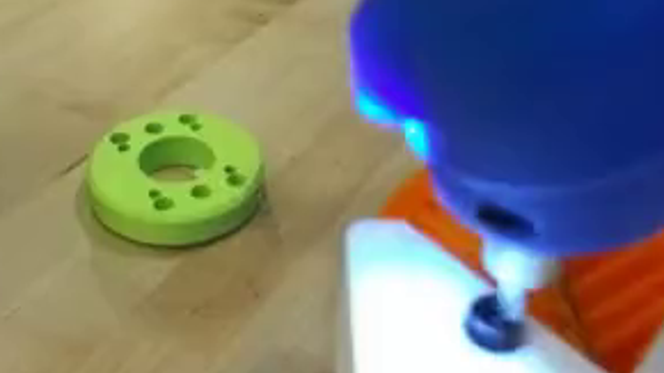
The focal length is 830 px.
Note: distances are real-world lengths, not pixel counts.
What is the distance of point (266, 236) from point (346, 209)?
0.151ft

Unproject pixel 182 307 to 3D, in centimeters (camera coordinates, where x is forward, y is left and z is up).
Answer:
(37.1, 6.6, -5.3)

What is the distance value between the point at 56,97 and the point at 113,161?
100mm

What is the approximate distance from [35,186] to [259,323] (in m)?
0.146

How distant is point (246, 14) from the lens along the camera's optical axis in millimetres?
578

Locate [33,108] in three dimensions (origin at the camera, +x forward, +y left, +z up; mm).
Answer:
(476, 173, 45)

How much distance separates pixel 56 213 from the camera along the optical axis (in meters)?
0.410

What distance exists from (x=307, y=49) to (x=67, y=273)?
234mm

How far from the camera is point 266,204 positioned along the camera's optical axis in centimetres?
42.6

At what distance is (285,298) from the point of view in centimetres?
38.0

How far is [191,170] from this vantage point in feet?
1.429

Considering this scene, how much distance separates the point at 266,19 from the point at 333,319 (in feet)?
0.888

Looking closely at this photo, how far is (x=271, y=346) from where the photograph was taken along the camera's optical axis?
359mm

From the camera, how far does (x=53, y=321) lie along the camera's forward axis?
0.360 m

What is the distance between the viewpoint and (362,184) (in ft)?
1.457

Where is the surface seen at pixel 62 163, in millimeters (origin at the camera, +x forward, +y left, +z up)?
(440, 143, 12)

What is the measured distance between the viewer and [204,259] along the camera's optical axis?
1.295ft
